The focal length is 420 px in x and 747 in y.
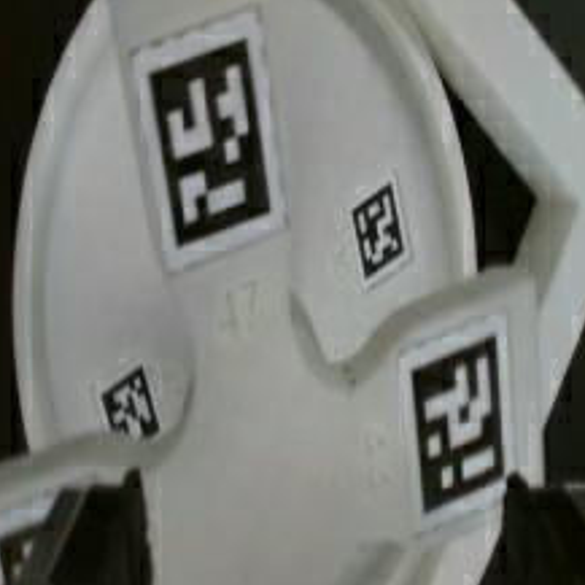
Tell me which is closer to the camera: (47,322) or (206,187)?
(206,187)

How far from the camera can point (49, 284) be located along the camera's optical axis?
0.619ft

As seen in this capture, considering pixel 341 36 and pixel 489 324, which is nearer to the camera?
pixel 489 324

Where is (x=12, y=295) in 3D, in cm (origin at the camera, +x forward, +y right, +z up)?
(19.4, -12.7, -0.1)

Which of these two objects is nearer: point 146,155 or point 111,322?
point 146,155

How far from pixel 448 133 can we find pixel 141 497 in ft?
0.518

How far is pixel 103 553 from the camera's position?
0.066 metres

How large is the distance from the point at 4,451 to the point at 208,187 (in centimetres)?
17.3

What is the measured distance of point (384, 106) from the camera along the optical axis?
19.8cm

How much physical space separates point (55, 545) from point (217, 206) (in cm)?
4.3

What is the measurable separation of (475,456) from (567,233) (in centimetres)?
12.6

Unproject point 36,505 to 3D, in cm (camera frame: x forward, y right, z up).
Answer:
(8.8, -5.2, -2.5)

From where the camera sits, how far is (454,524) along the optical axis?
9.8cm

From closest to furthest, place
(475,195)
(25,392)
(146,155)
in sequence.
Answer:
(146,155) → (25,392) → (475,195)

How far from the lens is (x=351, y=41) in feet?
0.634

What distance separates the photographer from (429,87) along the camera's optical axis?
0.617 ft

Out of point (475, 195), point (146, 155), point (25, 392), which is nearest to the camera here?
point (146, 155)

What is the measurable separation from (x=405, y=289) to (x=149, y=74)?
6.03 inches

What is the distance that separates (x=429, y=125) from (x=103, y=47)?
14.2 centimetres

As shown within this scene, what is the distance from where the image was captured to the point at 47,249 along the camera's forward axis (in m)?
0.186

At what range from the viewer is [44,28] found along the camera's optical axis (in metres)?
0.187

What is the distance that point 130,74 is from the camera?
81 mm

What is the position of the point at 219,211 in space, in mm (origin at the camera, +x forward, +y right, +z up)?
(85, -14, 9)
